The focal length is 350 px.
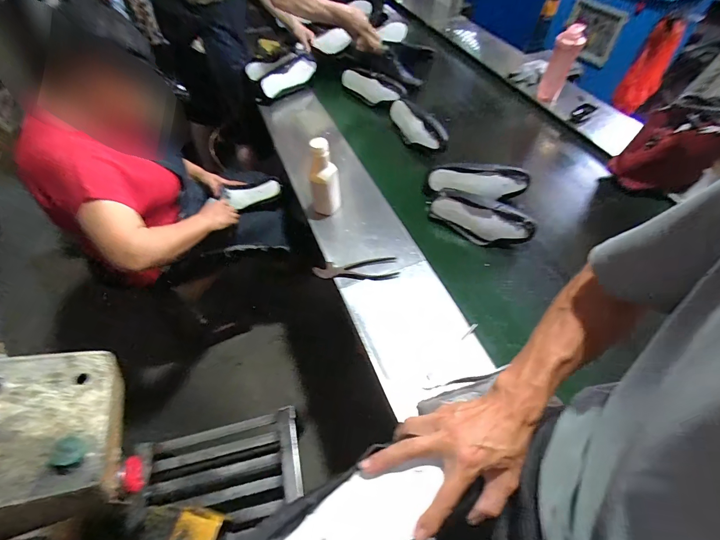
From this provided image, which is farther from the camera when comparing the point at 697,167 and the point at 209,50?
the point at 209,50

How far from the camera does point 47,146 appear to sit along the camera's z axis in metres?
0.759

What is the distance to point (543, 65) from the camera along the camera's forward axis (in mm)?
1504

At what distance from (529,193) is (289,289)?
0.879 meters

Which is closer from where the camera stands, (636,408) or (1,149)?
(636,408)

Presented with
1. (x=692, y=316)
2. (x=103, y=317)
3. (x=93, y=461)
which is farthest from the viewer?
(x=103, y=317)

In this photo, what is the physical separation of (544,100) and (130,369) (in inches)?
74.83

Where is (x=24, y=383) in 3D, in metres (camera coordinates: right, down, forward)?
(-0.551, 0.186, 0.573)

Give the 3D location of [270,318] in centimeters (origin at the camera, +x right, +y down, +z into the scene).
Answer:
(-36.2, 19.4, 140.3)

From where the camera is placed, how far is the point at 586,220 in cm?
107.1

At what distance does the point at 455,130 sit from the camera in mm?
1459

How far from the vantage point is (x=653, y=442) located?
0.865 feet

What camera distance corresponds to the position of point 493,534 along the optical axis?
0.417m

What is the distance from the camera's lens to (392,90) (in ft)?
4.191

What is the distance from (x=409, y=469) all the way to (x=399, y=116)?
1.113m

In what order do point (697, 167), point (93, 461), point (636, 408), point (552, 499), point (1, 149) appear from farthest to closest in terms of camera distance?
1. point (697, 167)
2. point (1, 149)
3. point (93, 461)
4. point (552, 499)
5. point (636, 408)

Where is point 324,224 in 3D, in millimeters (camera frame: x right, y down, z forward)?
(-93, -119, 915)

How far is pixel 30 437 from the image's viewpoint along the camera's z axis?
0.531 meters

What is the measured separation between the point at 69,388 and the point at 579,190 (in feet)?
4.510

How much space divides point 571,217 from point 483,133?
1.981ft

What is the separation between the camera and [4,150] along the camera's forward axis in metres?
0.857

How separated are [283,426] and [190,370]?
1.922 feet
